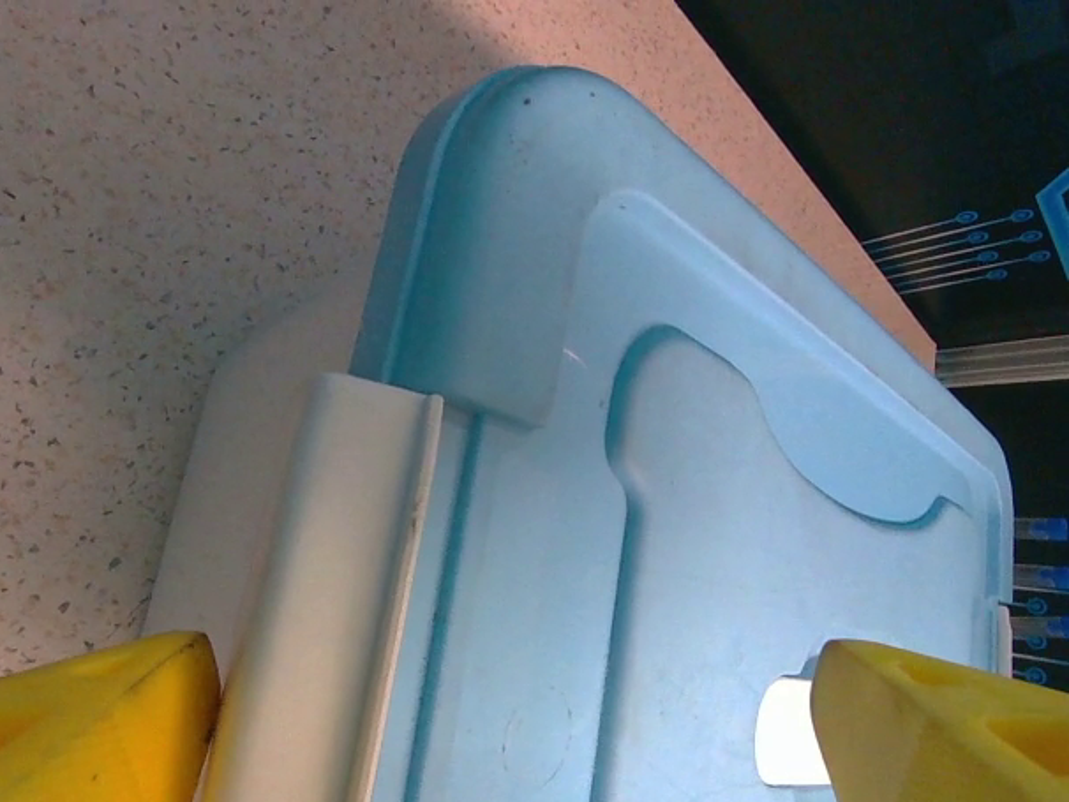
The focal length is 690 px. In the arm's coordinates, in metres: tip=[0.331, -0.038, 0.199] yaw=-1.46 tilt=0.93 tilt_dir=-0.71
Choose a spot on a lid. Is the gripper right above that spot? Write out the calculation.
Lid: pixel (646, 529)
Where the gripper would land: (471, 662)
Error right in the image ≈ 0.041 m
Error up in the image ≈ 0.018 m
Image right, in the arm's axes = (cos(yaw), sin(yaw)) = (cos(-1.46), sin(-1.46)) = (0.111, -0.994)
Image up, in the arm's axes = (-sin(yaw), cos(yaw)) = (0.994, 0.111)
Move = error right × image right + error up × image up = 0.041 × (0.111, -0.994) + 0.018 × (0.994, 0.111) = (0.022, -0.039) m
Target = tip + move = (0.331, -0.038) + (0.022, -0.039) = (0.353, -0.077) m
Distance to move = √(0.022² + (-0.039)²) = 0.045 m
Lined up (within 0.02 m)? 0.045 ≥ 0.02, so no
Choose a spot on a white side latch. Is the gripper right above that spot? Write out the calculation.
White side latch: pixel (320, 600)
Where the gripper would land: (471, 662)
Error right in the image ≈ -0.025 m
Error up in the image ≈ 0.012 m
Image right, in the arm's axes = (cos(yaw), sin(yaw)) = (cos(-1.46), sin(-1.46)) = (0.111, -0.994)
Image up, in the arm's axes = (-sin(yaw), cos(yaw)) = (0.994, 0.111)
Move = error right × image right + error up × image up = -0.025 × (0.111, -0.994) + 0.012 × (0.994, 0.111) = (0.009, 0.026) m
Target = tip + move = (0.331, -0.038) + (0.009, 0.026) = (0.340, -0.012) m
Distance to move = √(0.009² + 0.026²) = 0.028 m
Lined up (within 0.02 m)? 0.028 ≥ 0.02, so no
